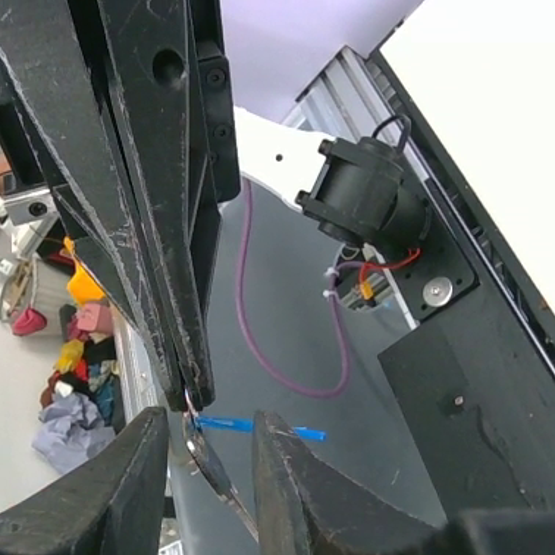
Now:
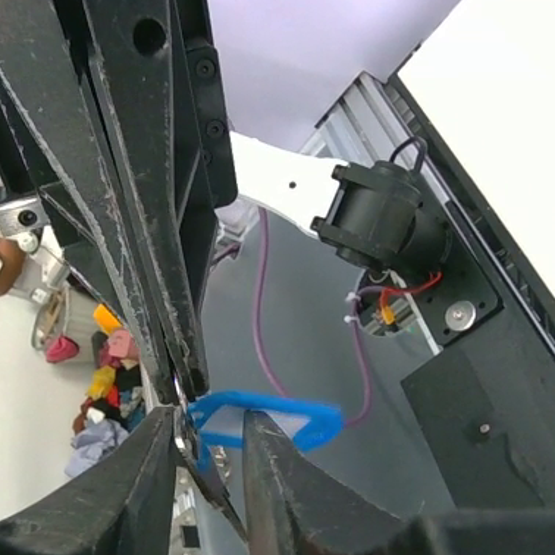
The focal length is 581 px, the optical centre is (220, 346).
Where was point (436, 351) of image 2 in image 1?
[413, 326]
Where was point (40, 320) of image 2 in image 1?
[6, 292]
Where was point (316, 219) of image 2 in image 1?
[301, 193]
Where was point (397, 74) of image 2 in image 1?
[379, 49]
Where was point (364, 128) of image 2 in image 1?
[345, 103]
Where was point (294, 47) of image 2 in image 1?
[278, 18]
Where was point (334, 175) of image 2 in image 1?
[320, 149]
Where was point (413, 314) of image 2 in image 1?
[389, 289]
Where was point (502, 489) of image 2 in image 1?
[474, 459]
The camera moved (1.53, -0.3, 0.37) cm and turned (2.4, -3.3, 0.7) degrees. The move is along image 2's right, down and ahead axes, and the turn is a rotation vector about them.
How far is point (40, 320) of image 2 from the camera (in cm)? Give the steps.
Match in image 1: (6, 292)
Lens distortion: small
With the camera's turn undone = (6, 292) rotated by (-2.4, 3.3, -0.7) degrees = (43, 320)
Shift in x = 43 - 40 = 3 px, too small to triangulate
Depth: about 315.9 cm
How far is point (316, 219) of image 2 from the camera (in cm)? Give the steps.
Match in image 1: (301, 193)
Lens distortion: small
With the camera's turn undone = (301, 193) rotated by (-2.4, 3.3, -0.7) degrees = (333, 216)
Shift in x = 333 - 316 = 17 px
Pixels from centre = 333 - 220 = 113 px
Depth = (focal length * move right - pixels from centre * move ahead) / shift = (581 * 1.53 - 113 * 0.37) / 17 = (888.93 - 41.81) / 17 = 847.12 / 17 = 49.8 cm
